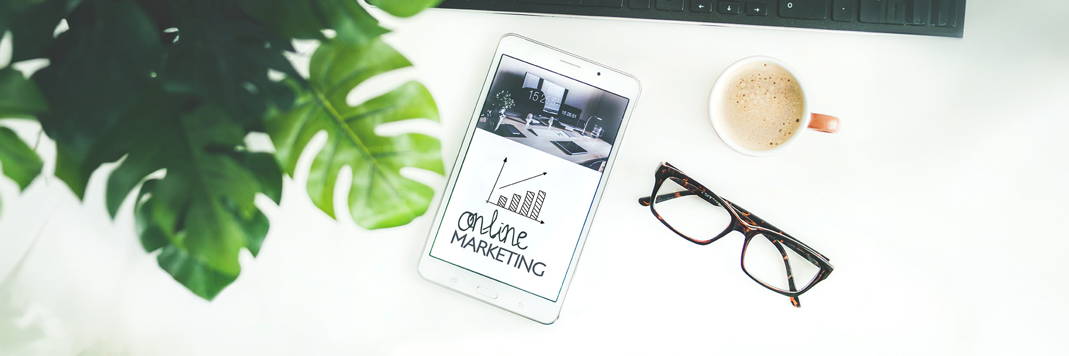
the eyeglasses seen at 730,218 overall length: 5.4 inches.
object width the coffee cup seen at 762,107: 3.6 inches.
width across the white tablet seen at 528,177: 4.1 inches.
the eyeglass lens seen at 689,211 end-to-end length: 2.2 inches.
